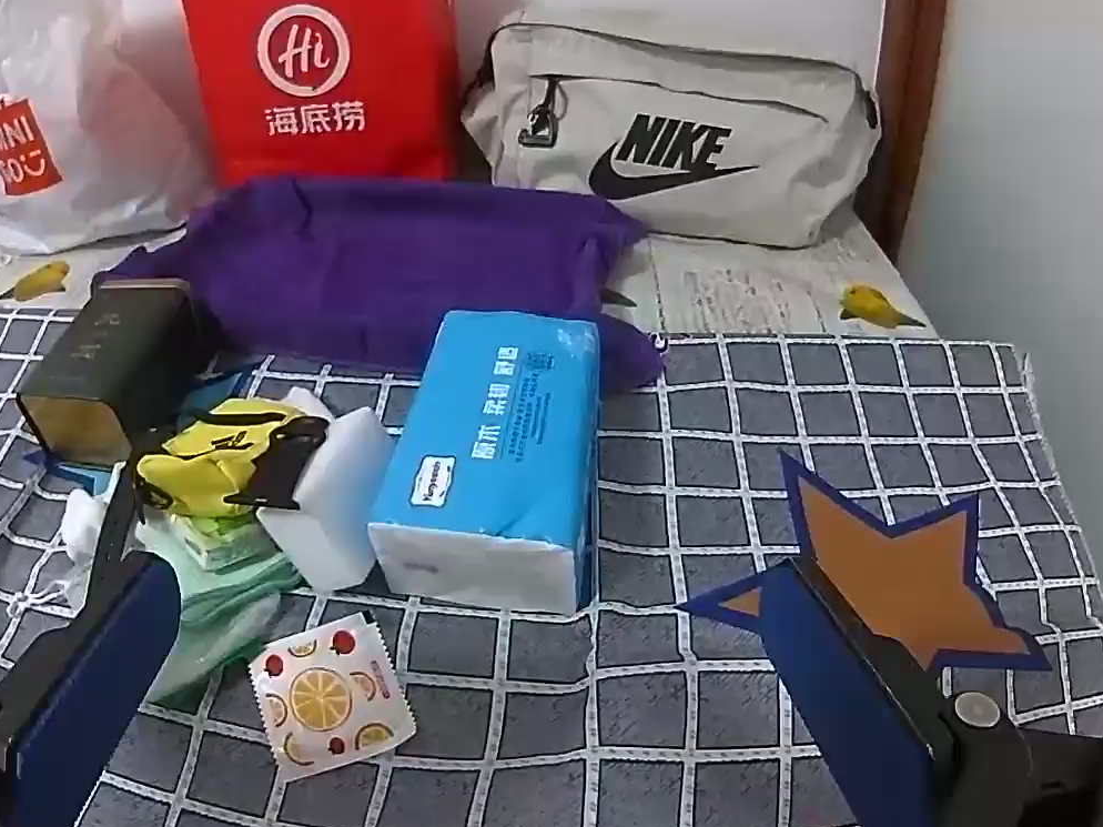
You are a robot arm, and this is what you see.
Between the fruit-print packet and the blue tissue pack, the tinier object in reality is the fruit-print packet.
the on-screen vertical direction for getting the blue tissue pack to the fruit-print packet is down
toward the fruit-print packet, the camera-relative depth direction for the purple fleece towel located at 335,271: closer
Against the blue tissue pack, in depth from the camera, the purple fleece towel located at 335,271 is farther.
In this shot, the vertical image direction of the blue tissue pack with respect to the purple fleece towel located at 335,271 is down.
To sit at the horizontal centre of the frame, the fruit-print packet should move right.
